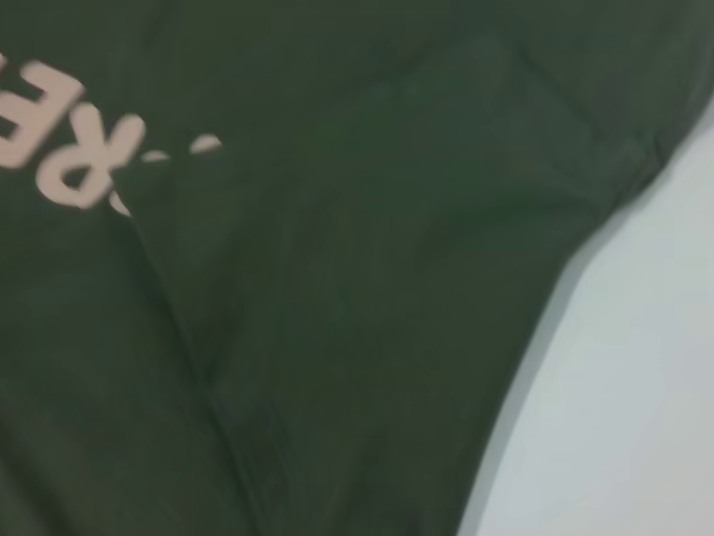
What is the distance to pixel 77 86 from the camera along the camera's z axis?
39.7 centimetres

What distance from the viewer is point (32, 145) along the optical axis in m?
0.382

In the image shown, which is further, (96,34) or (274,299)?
(96,34)

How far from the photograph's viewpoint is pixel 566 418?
1.021 ft

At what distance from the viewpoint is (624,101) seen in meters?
0.378

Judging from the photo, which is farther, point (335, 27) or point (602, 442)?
point (335, 27)

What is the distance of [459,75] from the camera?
39.0 centimetres

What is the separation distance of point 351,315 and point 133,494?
103 millimetres

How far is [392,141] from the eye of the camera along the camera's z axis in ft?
1.224

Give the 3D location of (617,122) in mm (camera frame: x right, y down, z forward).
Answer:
(114, -63, 372)

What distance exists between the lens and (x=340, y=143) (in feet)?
1.227

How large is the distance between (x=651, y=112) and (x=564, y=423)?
0.150 meters

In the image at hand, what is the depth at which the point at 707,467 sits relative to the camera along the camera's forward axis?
30.0 cm

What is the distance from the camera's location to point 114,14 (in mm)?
419

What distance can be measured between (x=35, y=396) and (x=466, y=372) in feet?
0.536

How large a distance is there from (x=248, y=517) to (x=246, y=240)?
11.3cm

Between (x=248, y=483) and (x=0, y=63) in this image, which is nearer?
(x=248, y=483)

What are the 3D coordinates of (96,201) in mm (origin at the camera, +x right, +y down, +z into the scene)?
(-111, -28, 367)

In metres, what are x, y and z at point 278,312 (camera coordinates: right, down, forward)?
(-0.031, 0.018, 0.336)
